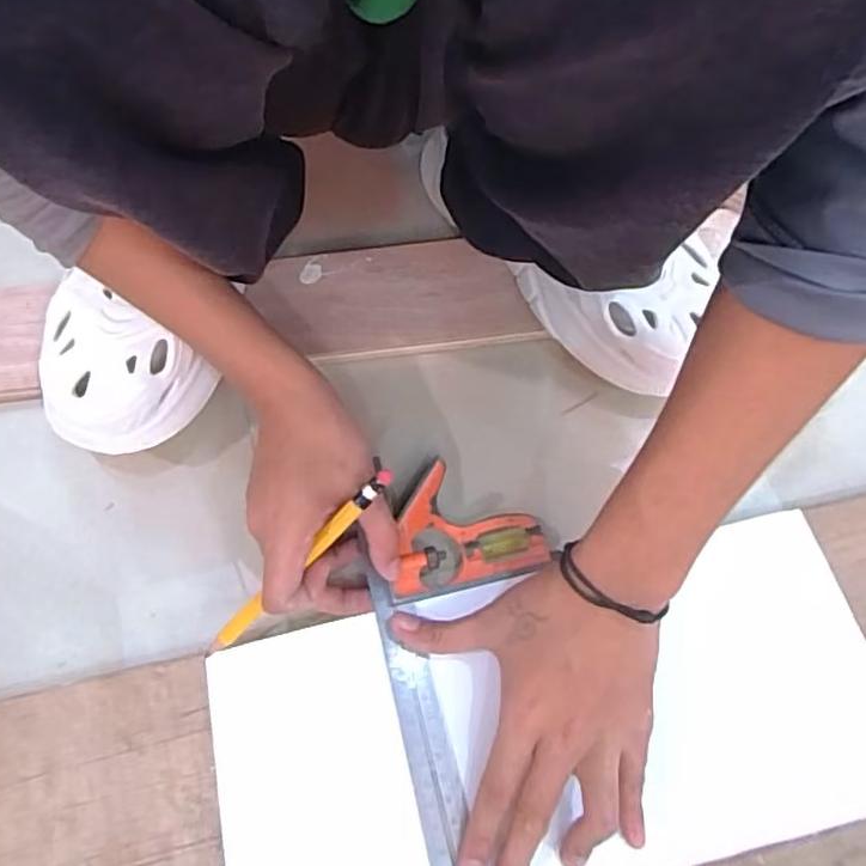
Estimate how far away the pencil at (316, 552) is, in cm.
38.9
